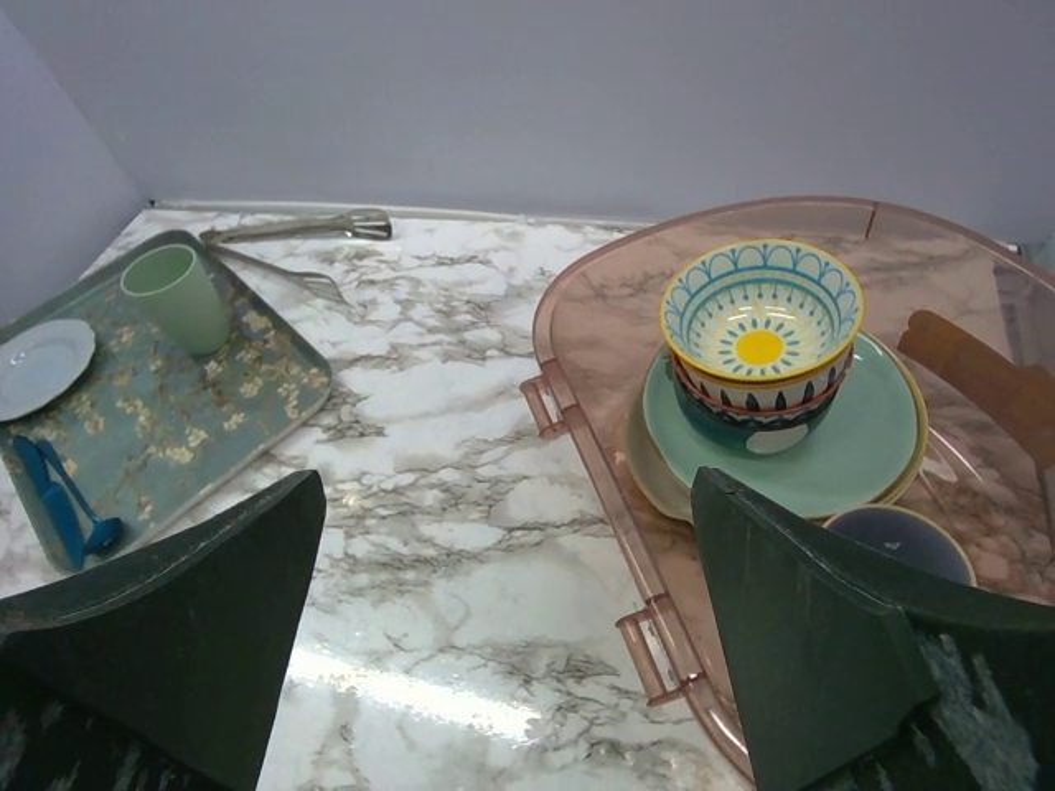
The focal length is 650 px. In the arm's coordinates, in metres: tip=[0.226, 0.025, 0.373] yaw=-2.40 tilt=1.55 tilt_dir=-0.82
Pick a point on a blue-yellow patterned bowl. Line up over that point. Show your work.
Blue-yellow patterned bowl: at (767, 312)
Going straight down, the gripper lands at: (608, 764)
Gap right in the image ≈ 0.142 m
Gap up in the image ≈ 0.253 m
Image right, in the arm's axes = (cos(yaw), sin(yaw)) = (cos(-2.40), sin(-2.40)) = (-0.737, -0.675)
Image up, in the arm's axes = (-sin(yaw), cos(yaw)) = (0.675, -0.737)
Move = gap right × image right + gap up × image up = 0.142 × (-0.737, -0.675) + 0.253 × (0.675, -0.737) = (0.066, -0.282) m
Goal = tip + move = (0.226, 0.025) + (0.066, -0.282) = (0.292, -0.257) m
Length of the move = √(0.066² + (-0.282)²) = 0.290 m
Lined up already (within 0.02 m)? 0.290 ≥ 0.02, so no
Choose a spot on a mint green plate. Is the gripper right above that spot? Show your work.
Mint green plate: at (848, 462)
Going straight down, the gripper lands at: (608, 764)
Gap right in the image ≈ 0.189 m
Gap up in the image ≈ 0.172 m
Image right, in the arm's axes = (cos(yaw), sin(yaw)) = (cos(-2.40), sin(-2.40)) = (-0.737, -0.675)
Image up, in the arm's axes = (-sin(yaw), cos(yaw)) = (0.675, -0.737)
Move = gap right × image right + gap up × image up = 0.189 × (-0.737, -0.675) + 0.172 × (0.675, -0.737) = (-0.023, -0.254) m
Goal = tip + move = (0.226, 0.025) + (-0.023, -0.254) = (0.203, -0.229) m
Length of the move = √((-0.023)² + (-0.254)²) = 0.255 m
Lined up (within 0.02 m)? 0.255 ≥ 0.02, so no
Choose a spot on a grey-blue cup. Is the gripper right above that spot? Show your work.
Grey-blue cup: at (895, 531)
Going straight down, the gripper lands at: (608, 764)
Gap right in the image ≈ 0.190 m
Gap up in the image ≈ 0.102 m
Image right, in the arm's axes = (cos(yaw), sin(yaw)) = (cos(-2.40), sin(-2.40)) = (-0.737, -0.675)
Image up, in the arm's axes = (-sin(yaw), cos(yaw)) = (0.675, -0.737)
Move = gap right × image right + gap up × image up = 0.190 × (-0.737, -0.675) + 0.102 × (0.675, -0.737) = (-0.071, -0.203) m
Goal = tip + move = (0.226, 0.025) + (-0.071, -0.203) = (0.155, -0.178) m
Length of the move = √((-0.071)² + (-0.203)²) = 0.215 m
Lined up (within 0.02 m)? 0.215 ≥ 0.02, so no
